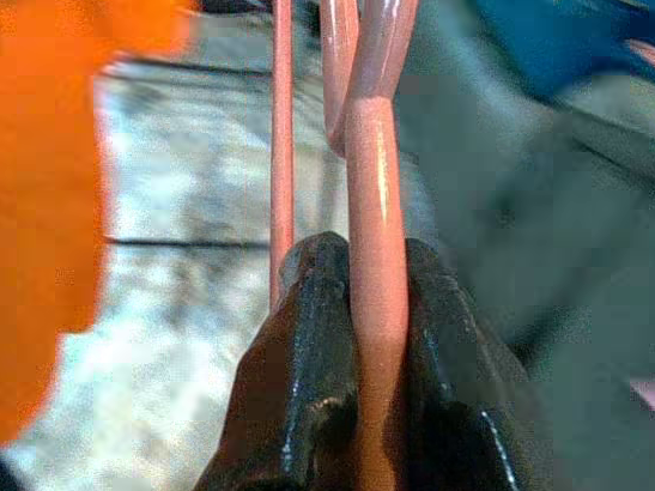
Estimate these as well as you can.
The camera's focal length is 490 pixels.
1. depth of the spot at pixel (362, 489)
6.3 cm
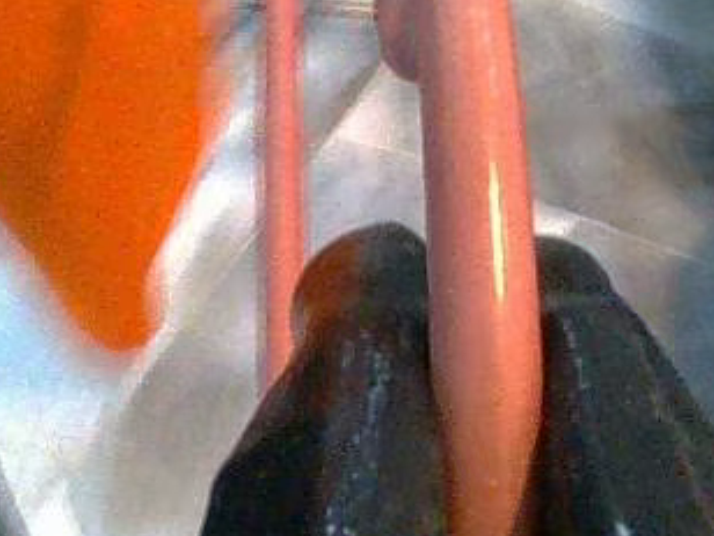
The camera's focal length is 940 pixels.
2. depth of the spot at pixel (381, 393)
6.4 cm
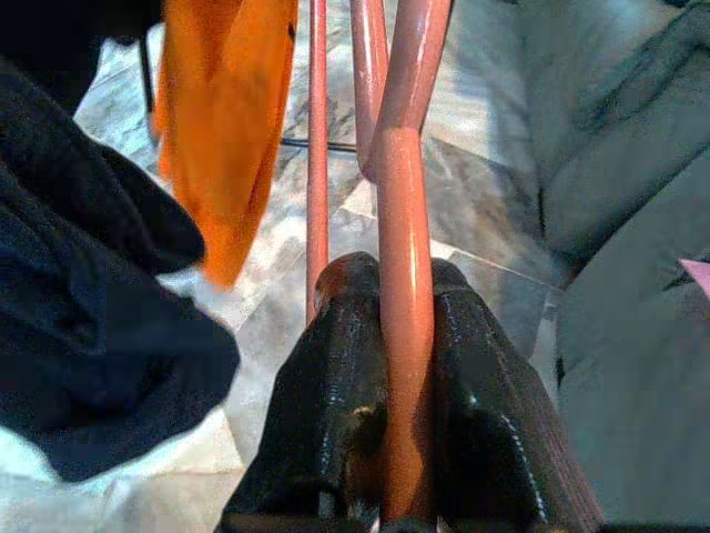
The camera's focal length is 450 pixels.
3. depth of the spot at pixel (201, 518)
62.3 cm
